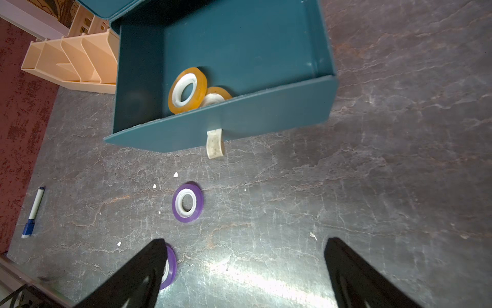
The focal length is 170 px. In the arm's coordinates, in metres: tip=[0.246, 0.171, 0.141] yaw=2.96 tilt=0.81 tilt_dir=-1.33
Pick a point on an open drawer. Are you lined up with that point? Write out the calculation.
Open drawer: pixel (266, 117)
Where the gripper would land if lowered vertically: (285, 222)
Offset right in the picture ≈ 0.010 m (as if seen from straight overhead; perspective puts the point's pixel left of the landing spot)
Offset up in the picture ≈ 0.080 m
Picture right, in the arm's axes = (cos(yaw), sin(yaw)) = (cos(2.96), sin(2.96)) = (-0.984, 0.181)
Picture up, in the arm's axes = (-sin(yaw), cos(yaw)) = (-0.181, -0.984)
Move = offset right × picture right + offset up × picture up = 0.010 × (-0.984, 0.181) + 0.080 × (-0.181, -0.984) = (-0.024, -0.077) m
Target = tip + move = (0.246, 0.171) + (-0.024, -0.077) = (0.222, 0.094) m
Length of the move = √((-0.024)² + (-0.077)²) = 0.081 m
Lined up (within 0.02 m)? 0.081 ≥ 0.02, so no
